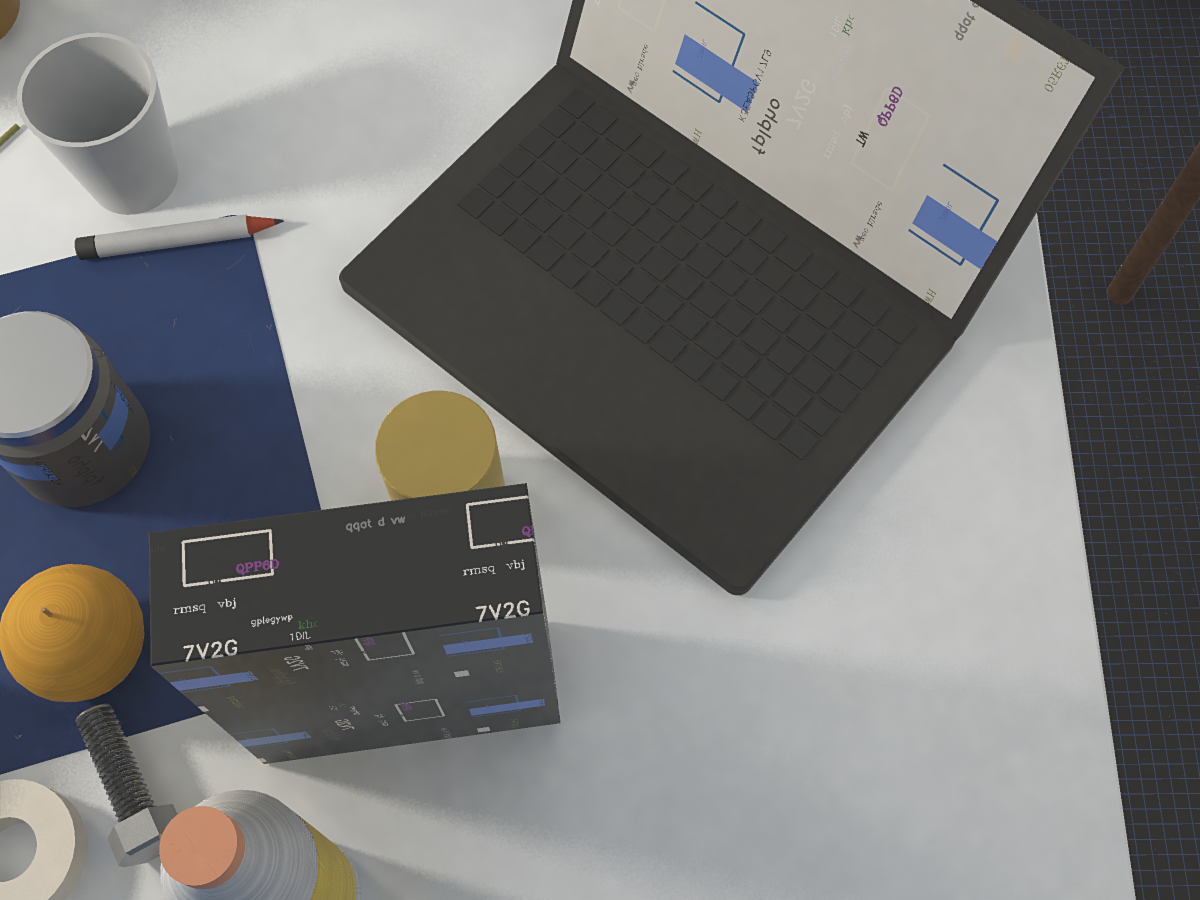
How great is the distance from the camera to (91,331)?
2.857 ft

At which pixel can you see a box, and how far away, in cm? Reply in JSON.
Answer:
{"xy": [358, 623], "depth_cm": 58.6}

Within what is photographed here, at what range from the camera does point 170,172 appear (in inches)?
35.22

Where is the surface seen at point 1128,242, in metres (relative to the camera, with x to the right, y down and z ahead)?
(0.575, -0.226, 1.586)

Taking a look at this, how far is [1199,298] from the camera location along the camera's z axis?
5.112 feet

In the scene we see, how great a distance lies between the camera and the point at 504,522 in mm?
603

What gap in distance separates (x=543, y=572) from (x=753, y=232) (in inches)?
9.65

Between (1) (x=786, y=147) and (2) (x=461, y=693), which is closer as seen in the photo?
(2) (x=461, y=693)

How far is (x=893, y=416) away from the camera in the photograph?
32.93 inches

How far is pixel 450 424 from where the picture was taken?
0.75 metres

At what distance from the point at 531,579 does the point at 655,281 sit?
32.0 cm

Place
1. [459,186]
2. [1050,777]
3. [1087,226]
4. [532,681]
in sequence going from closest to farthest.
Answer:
1. [532,681]
2. [1050,777]
3. [459,186]
4. [1087,226]

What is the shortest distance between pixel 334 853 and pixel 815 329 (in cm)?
39.8

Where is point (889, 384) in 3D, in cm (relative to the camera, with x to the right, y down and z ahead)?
(16.7, -3.8, 84.0)

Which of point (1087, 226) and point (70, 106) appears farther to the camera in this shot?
point (1087, 226)

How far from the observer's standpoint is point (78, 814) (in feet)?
2.49

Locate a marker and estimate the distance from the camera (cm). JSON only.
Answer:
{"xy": [171, 236], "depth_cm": 88.1}

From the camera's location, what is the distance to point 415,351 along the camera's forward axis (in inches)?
34.03

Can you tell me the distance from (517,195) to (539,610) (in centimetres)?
37.6
